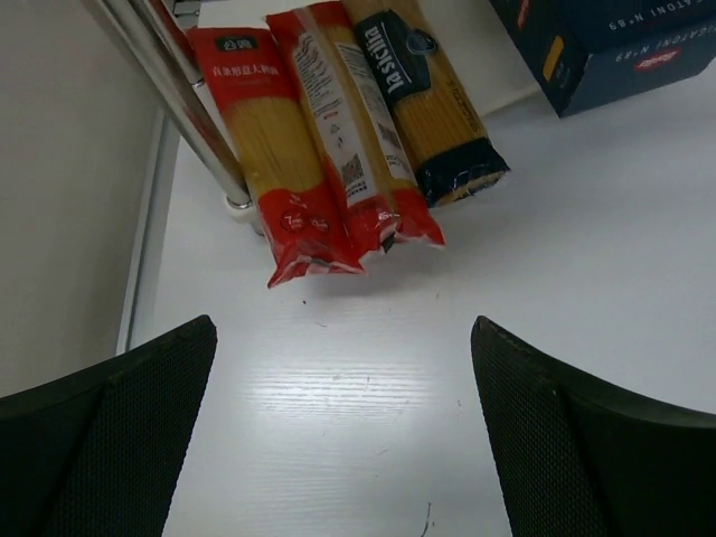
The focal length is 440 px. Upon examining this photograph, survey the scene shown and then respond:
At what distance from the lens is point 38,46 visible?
40.6 centimetres

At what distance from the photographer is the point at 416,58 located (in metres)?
0.396

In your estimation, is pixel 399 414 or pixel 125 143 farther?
pixel 125 143

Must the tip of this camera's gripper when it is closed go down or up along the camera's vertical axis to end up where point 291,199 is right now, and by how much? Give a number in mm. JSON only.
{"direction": "up", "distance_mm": 74}

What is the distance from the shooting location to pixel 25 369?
380mm

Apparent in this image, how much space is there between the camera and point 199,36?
41.8 cm

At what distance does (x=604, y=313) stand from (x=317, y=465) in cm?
29.7

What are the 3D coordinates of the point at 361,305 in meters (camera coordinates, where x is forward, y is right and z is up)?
(0.431, 0.004, -0.032)

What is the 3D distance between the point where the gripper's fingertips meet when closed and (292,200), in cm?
21.3

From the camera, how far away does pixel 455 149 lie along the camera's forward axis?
365 mm

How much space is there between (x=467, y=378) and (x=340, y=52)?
31.9cm

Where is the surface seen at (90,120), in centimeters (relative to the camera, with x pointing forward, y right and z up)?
(46.7, -28.8, 16.4)

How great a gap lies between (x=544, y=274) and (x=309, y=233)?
9.30 inches

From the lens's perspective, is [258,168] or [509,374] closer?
[509,374]

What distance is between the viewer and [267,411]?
40.6 centimetres

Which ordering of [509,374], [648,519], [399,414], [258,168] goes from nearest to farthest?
[648,519]
[509,374]
[258,168]
[399,414]

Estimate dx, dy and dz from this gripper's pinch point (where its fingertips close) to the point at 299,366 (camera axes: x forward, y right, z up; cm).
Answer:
(26.7, -5.0, -7.2)

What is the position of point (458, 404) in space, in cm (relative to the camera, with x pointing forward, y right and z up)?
(39.1, 8.9, -11.8)

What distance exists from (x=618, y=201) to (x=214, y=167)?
1.274 ft

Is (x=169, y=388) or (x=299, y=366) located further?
(x=299, y=366)

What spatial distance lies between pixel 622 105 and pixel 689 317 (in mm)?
238

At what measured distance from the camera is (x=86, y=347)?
451mm

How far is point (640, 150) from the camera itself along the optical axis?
0.457m

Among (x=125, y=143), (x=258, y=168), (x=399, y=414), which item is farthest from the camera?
(x=125, y=143)

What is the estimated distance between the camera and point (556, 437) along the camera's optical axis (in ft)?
0.272

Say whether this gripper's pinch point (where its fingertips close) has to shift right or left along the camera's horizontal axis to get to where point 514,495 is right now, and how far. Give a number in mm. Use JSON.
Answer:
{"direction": "right", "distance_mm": 44}

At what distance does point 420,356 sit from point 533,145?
25.9 centimetres
